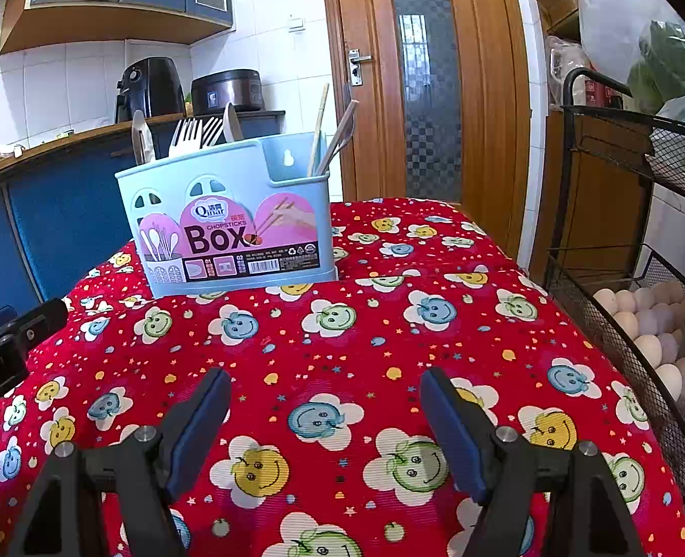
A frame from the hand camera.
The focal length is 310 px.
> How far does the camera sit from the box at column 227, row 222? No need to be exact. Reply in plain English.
Somewhere near 23 centimetres.
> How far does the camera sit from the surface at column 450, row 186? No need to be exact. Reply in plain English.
Somewhere near 132 centimetres.
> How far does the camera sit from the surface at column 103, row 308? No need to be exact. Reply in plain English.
Somewhere near 28 centimetres.
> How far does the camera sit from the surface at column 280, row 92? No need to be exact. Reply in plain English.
Somewhere near 129 centimetres.
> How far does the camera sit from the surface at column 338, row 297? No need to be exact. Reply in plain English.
Somewhere near 24 centimetres.
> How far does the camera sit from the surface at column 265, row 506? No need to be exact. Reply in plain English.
Somewhere near 11 centimetres.
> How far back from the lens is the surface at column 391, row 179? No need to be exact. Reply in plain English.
That's 138 centimetres.
